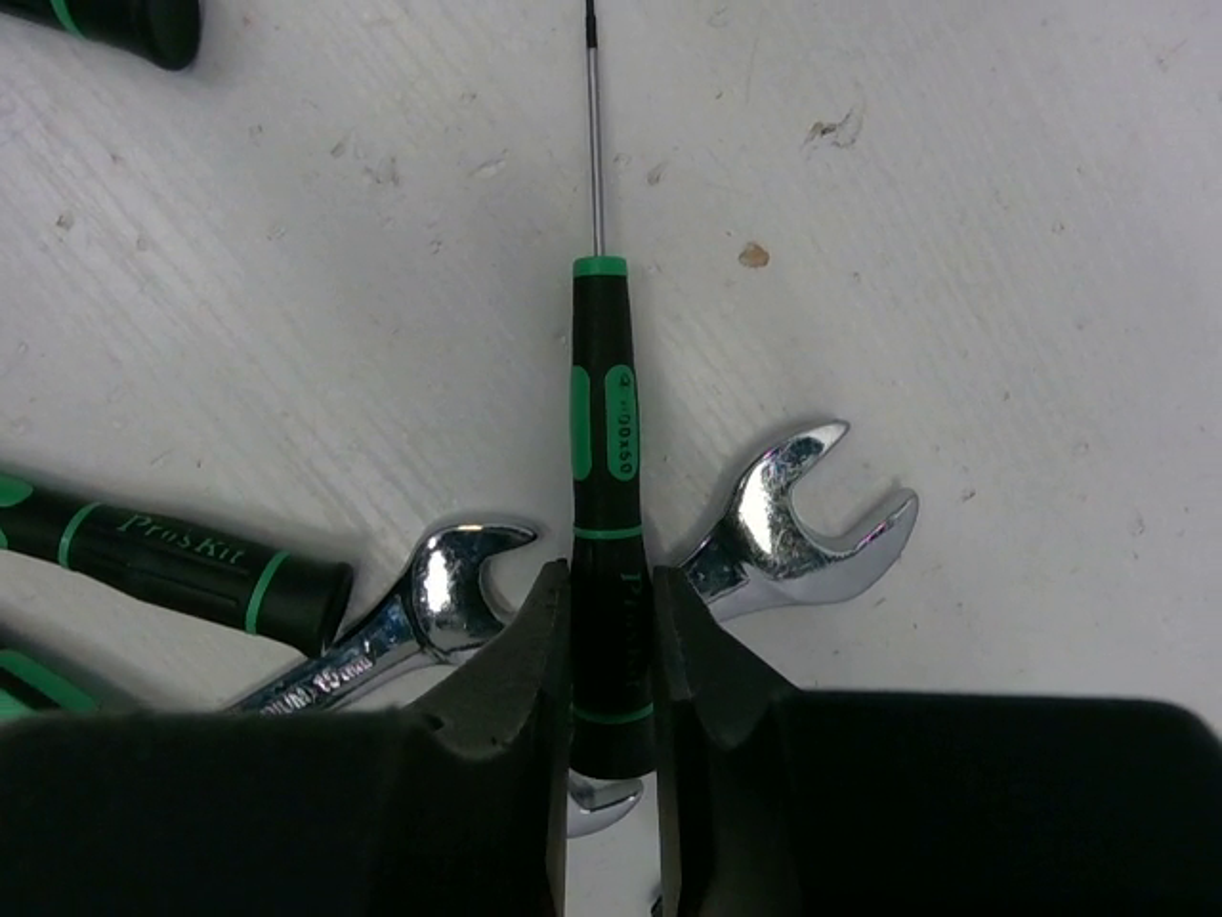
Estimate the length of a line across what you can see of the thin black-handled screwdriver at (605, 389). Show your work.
Real size ≈ 1.2 cm
Edge pixels: (571, 389), (636, 389)
Size in the image = 636 - 571 = 65 px
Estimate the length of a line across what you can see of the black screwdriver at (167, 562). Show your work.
Real size ≈ 1.6 cm
Edge pixels: (156, 604), (179, 521)
Size in the image = √((179 - 156)² + (604 - 521)²) = 86 px
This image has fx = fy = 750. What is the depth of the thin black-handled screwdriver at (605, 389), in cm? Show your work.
Depth = focal length × real size / size in the image = 750 × 1.2 / 65 = 13.8 cm
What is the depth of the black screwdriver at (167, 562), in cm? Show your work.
Depth = focal length × real size / size in the image = 750 × 1.6 / 86 = 14.0 cm
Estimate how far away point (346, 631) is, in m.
0.154
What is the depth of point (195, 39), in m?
0.126
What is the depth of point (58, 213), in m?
0.133
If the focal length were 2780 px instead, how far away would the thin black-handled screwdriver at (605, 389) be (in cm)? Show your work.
Depth = focal length × real size / size in the image = 2780 × 1.2 / 65 = 51.3 cm
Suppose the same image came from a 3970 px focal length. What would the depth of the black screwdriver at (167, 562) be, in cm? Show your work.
Depth = focal length × real size / size in the image = 3970 × 1.6 / 86 = 73.9 cm
